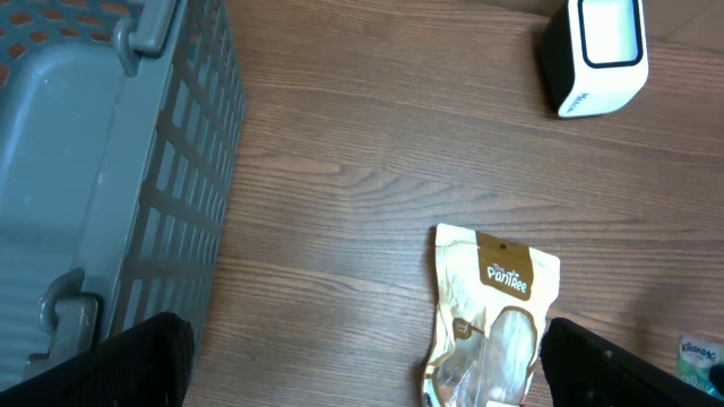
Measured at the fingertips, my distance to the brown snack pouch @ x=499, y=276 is 31.1 centimeters.
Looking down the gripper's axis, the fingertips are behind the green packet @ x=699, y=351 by 19.3 centimeters.
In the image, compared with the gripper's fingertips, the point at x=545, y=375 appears lower.
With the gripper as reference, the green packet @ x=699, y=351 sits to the right.
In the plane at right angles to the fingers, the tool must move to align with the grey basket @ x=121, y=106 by 10.4 centimeters left and 4.1 centimeters up.
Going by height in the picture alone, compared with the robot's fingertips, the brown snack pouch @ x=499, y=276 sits higher.
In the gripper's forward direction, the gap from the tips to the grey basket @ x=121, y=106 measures 8.9 centimeters.
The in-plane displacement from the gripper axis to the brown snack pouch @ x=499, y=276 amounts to 13.7 centimeters right and 15.7 centimeters down.
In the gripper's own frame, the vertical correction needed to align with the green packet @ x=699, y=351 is 22.0 centimeters down.
